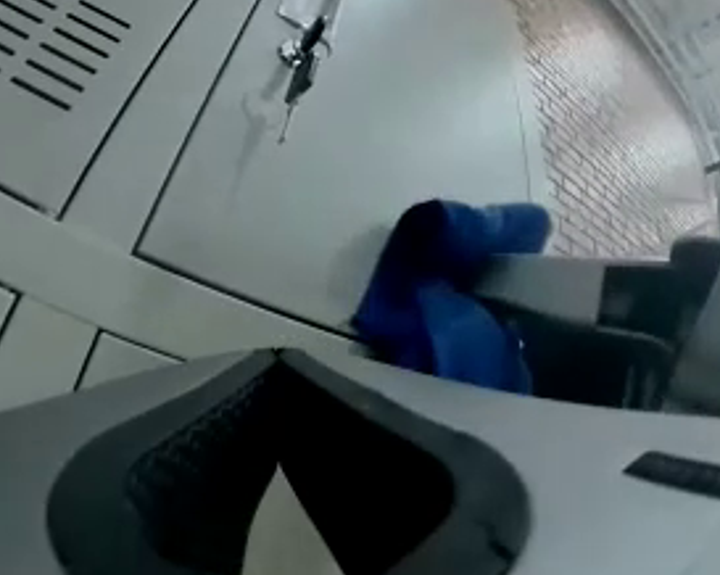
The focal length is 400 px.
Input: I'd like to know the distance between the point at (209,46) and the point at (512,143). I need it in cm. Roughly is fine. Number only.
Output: 26
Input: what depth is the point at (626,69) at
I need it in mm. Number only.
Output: 2472
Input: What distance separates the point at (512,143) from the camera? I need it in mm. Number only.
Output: 319
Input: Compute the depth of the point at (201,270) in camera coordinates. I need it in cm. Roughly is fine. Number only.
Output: 15
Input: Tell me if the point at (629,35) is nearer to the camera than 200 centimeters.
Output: no
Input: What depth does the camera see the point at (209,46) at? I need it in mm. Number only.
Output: 162
